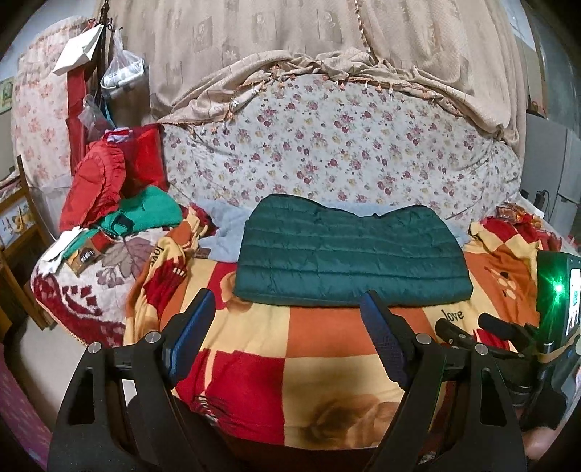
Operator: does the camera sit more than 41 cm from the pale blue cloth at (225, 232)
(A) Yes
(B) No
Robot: A
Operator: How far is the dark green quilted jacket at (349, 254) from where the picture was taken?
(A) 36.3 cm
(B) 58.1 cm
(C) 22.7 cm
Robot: A
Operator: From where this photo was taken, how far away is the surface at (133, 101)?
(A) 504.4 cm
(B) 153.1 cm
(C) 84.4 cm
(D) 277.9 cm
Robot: C
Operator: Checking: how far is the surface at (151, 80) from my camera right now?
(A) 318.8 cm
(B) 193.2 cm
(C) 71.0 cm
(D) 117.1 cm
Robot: C
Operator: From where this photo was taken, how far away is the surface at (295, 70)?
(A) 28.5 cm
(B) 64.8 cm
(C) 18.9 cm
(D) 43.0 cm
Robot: B
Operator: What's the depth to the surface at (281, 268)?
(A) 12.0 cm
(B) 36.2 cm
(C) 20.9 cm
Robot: B
